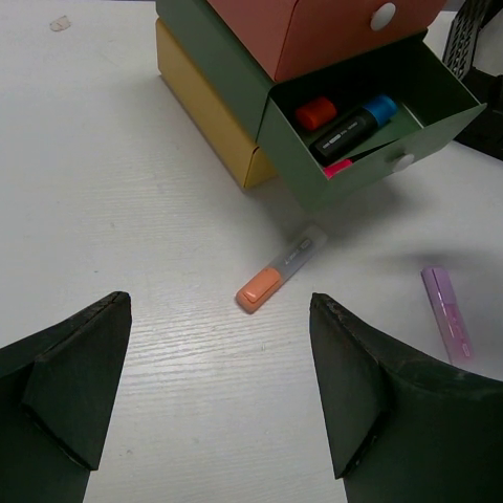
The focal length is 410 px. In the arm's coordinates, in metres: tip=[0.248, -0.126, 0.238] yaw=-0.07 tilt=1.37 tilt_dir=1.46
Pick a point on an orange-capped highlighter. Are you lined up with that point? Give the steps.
Orange-capped highlighter: pixel (311, 240)
Spot straight below the gripper: (183, 397)
Offset right in the picture ~ 0.122 m
Offset up in the picture ~ 0.156 m
Picture right, in the arm's axes = (cos(yaw), sin(yaw)) = (cos(-0.07), sin(-0.07)) = (0.998, -0.070)
Picture up, in the arm's axes = (-sin(yaw), cos(yaw)) = (0.070, 0.998)
Move = offset right * picture right + offset up * picture up = 0.122 * (0.998, -0.070) + 0.156 * (0.070, 0.998) = (0.133, 0.147) m
Target = tip + move = (0.248, -0.126) + (0.133, 0.147) = (0.381, 0.021) m
Distance to move = sqrt(0.133**2 + 0.147**2) = 0.198 m
Lined up (within 0.02 m)? 0.198 >= 0.02, so no
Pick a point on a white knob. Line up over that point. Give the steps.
White knob: pixel (381, 18)
Spot straight below the gripper: (183, 397)
Offset right in the picture ~ 0.126 m
Offset up in the picture ~ 0.251 m
Picture right, in the arm's axes = (cos(yaw), sin(yaw)) = (cos(-0.07), sin(-0.07)) = (0.998, -0.070)
Picture up, in the arm's axes = (-sin(yaw), cos(yaw)) = (0.070, 0.998)
Move = offset right * picture right + offset up * picture up = 0.126 * (0.998, -0.070) + 0.251 * (0.070, 0.998) = (0.143, 0.242) m
Target = tip + move = (0.248, -0.126) + (0.143, 0.242) = (0.391, 0.116) m
Distance to move = sqrt(0.143**2 + 0.242**2) = 0.281 m
Lined up to begin with (within 0.02 m)? 0.281 >= 0.02, so no
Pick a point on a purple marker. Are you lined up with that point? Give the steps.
Purple marker: pixel (435, 277)
Spot straight below the gripper: (183, 397)
Offset right in the picture ~ 0.250 m
Offset up in the picture ~ 0.121 m
Picture right, in the arm's axes = (cos(yaw), sin(yaw)) = (cos(-0.07), sin(-0.07)) = (0.998, -0.070)
Picture up, in the arm's axes = (-sin(yaw), cos(yaw)) = (0.070, 0.998)
Move = offset right * picture right + offset up * picture up = 0.250 * (0.998, -0.070) + 0.121 * (0.070, 0.998) = (0.258, 0.103) m
Target = tip + move = (0.248, -0.126) + (0.258, 0.103) = (0.506, -0.023) m
Distance to move = sqrt(0.258**2 + 0.103**2) = 0.278 m
Lined up (within 0.02 m)? 0.278 >= 0.02, so no
